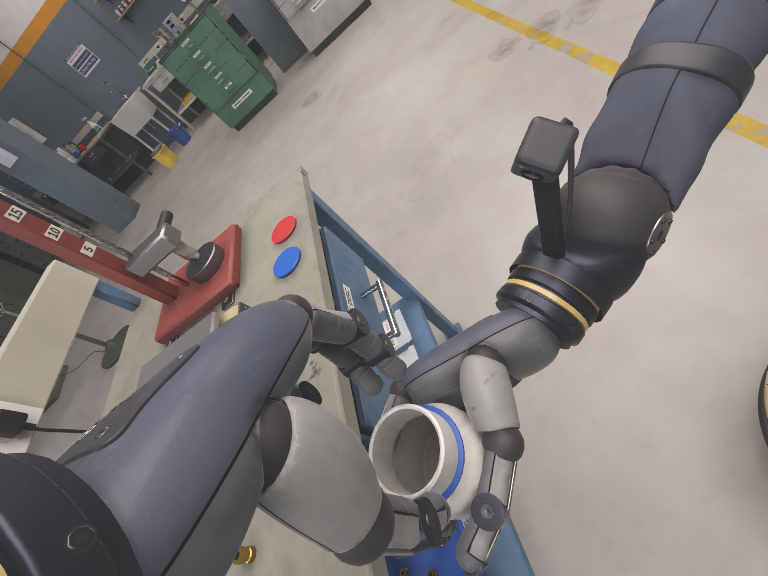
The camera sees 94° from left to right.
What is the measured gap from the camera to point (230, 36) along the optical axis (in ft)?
12.461

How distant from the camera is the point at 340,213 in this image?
2.206m

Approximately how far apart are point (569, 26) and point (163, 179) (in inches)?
225.96

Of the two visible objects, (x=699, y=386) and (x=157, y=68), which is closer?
(x=699, y=386)

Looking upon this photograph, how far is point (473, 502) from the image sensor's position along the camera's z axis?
0.602 feet

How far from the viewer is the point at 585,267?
21.1cm

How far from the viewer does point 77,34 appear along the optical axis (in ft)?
17.343

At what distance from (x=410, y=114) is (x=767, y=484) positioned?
2.266 m

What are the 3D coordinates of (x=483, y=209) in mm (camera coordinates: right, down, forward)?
(436, -344, 1567)

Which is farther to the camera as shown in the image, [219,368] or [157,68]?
[157,68]

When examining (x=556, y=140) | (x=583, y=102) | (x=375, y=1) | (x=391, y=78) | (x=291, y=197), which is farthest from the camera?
(x=375, y=1)

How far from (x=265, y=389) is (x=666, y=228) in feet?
0.833

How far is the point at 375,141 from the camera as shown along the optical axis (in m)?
2.386

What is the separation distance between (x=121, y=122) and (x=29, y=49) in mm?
1434

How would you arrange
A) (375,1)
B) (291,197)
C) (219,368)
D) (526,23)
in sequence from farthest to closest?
(375,1) → (526,23) → (291,197) → (219,368)

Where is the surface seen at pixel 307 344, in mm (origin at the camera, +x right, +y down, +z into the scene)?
(-26, 19, 122)

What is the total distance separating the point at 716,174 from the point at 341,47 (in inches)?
145.48

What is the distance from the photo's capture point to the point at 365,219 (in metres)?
2.028

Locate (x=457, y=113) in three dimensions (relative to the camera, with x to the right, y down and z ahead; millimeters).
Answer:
(415, -984, 2014)

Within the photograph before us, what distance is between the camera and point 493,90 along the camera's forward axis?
1929mm

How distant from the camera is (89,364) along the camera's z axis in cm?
345.3

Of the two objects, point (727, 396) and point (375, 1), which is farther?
point (375, 1)

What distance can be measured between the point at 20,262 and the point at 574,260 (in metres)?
10.515
